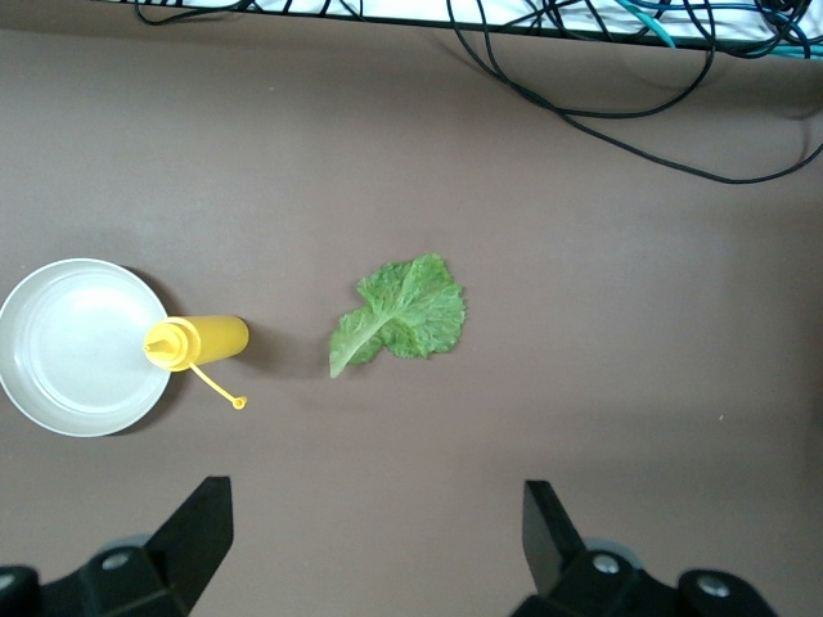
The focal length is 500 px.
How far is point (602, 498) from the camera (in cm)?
57.8
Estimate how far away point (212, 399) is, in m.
0.57
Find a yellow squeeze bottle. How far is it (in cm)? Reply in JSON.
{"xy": [181, 343], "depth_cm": 42.1}
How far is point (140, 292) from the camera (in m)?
0.55
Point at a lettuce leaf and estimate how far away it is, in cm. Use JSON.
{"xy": [413, 315], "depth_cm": 55.3}
